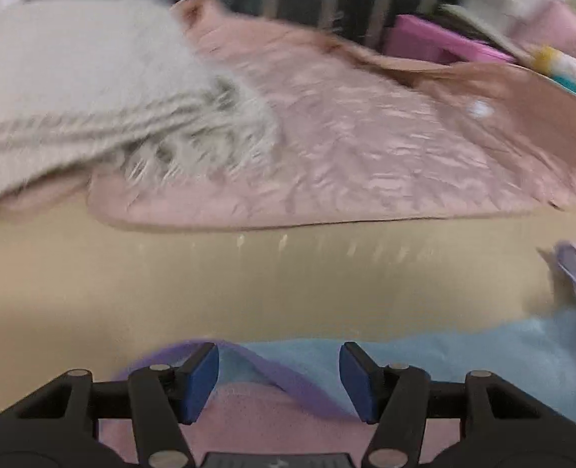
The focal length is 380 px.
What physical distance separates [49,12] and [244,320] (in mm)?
366

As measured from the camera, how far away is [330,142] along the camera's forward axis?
0.378 metres

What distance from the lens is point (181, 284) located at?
21.8 cm

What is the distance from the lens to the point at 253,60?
57.3 centimetres

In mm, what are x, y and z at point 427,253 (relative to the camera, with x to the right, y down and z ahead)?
(111, 14, 284)

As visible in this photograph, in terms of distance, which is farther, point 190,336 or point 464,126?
point 464,126

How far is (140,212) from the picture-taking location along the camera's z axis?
0.249 metres

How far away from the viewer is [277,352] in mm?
187

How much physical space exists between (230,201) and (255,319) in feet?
0.325

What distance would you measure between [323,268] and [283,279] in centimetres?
3.0

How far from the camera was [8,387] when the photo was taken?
14.1cm

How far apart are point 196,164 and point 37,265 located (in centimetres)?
13.8

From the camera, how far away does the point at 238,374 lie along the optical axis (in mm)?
178

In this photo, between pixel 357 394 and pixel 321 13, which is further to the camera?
pixel 321 13

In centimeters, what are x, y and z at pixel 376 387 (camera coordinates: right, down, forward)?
(2.4, 4.2, 9.5)

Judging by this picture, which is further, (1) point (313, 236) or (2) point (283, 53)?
(2) point (283, 53)

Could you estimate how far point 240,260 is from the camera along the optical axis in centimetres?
24.1
